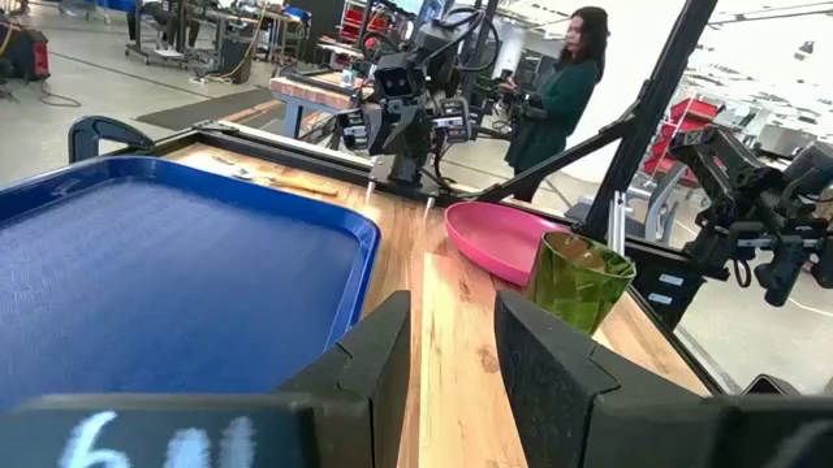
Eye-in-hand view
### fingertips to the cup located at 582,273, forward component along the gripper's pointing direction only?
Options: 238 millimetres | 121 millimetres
238 millimetres

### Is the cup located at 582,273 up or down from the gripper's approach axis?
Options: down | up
down

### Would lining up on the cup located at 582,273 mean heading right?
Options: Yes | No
Yes

